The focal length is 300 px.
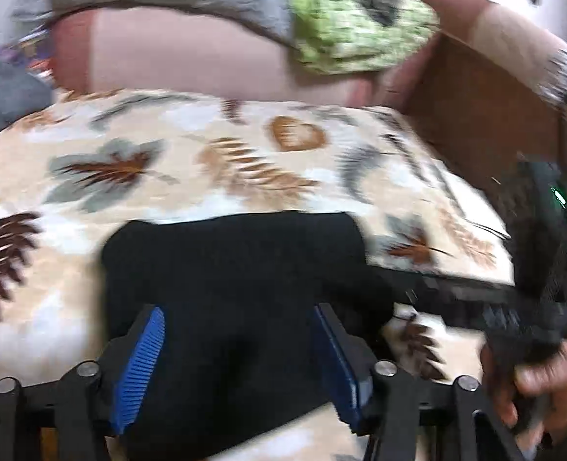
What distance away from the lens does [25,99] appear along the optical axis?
29.6 centimetres

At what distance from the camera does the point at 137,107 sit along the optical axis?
1.368ft

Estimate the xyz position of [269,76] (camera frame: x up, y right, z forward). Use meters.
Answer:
(0.343, -0.022, 0.609)

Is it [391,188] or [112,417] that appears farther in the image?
[391,188]

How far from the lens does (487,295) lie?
125mm

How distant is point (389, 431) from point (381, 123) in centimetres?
79.3

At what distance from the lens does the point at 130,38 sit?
43.1cm

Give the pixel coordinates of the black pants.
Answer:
(242, 297)

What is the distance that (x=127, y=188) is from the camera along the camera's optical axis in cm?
28.9

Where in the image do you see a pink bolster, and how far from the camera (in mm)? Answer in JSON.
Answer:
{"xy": [193, 58], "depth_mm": 513}

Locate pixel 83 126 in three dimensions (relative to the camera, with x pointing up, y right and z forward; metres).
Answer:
(0.152, -0.280, 0.342)

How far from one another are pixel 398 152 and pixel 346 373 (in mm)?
623

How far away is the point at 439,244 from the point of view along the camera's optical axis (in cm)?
41.8

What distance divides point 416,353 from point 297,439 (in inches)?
6.07

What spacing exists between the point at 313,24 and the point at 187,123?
1.184 ft

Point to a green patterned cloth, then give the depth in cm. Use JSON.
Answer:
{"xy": [354, 25], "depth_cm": 54.2}

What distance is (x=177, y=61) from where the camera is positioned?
0.499 meters

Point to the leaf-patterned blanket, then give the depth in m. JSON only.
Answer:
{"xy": [22, 264], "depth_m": 0.181}

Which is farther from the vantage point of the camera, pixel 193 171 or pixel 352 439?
pixel 193 171

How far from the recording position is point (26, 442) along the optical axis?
3.8 centimetres
